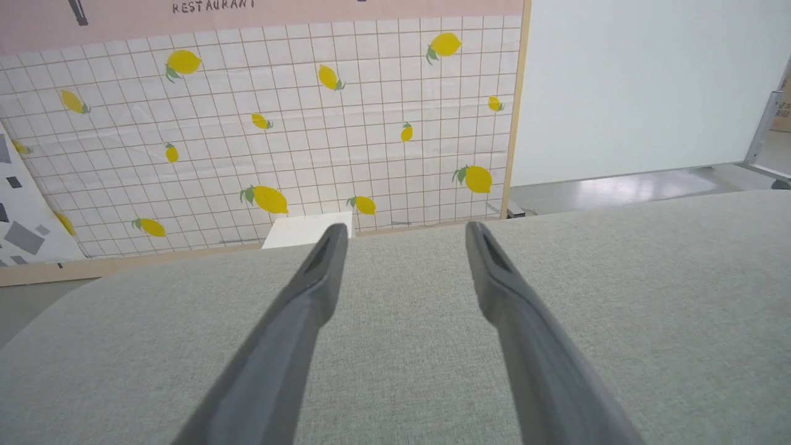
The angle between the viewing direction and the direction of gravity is 62 deg.
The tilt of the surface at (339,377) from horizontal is 0 deg.
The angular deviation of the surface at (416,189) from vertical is 4 deg.
